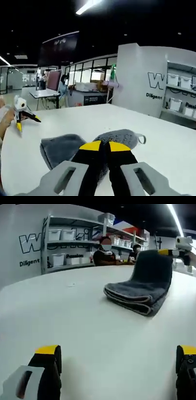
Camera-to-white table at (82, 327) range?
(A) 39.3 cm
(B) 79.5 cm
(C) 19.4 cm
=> C
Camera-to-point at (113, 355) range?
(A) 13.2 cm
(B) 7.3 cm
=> A
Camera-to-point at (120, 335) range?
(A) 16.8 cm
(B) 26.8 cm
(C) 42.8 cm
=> A
